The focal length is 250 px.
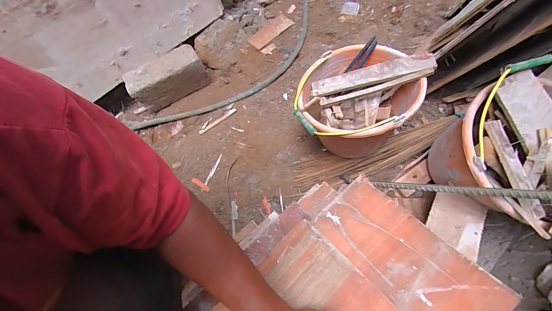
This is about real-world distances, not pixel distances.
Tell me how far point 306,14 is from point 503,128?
2.929ft

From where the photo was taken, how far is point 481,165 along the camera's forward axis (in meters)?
0.48

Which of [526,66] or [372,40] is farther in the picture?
[372,40]

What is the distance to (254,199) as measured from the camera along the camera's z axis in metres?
0.76

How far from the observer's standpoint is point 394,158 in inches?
30.22

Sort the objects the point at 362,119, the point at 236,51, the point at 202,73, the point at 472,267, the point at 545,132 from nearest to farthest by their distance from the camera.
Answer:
the point at 472,267, the point at 545,132, the point at 362,119, the point at 202,73, the point at 236,51

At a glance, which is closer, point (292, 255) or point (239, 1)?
point (292, 255)

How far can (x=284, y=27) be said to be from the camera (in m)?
1.15

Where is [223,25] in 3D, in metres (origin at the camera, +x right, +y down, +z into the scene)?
(-0.245, -0.592, 1.127)

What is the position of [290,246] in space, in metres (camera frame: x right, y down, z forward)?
(0.024, 0.158, 0.424)

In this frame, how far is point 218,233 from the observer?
1.090 ft

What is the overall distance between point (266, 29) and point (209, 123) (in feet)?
1.78

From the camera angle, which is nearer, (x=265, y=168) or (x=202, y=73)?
(x=265, y=168)

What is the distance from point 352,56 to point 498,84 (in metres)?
0.34

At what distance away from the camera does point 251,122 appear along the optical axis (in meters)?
0.90

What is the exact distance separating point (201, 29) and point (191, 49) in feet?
0.65

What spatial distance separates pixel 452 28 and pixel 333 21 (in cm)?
56.6

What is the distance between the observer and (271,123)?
887mm

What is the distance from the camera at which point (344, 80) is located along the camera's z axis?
2.212 ft

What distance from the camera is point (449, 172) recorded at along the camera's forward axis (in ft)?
1.98

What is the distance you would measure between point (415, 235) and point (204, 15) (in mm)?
1105

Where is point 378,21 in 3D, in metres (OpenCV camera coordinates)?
(0.424, -0.557, 1.038)

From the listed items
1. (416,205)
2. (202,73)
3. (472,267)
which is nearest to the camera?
(472,267)
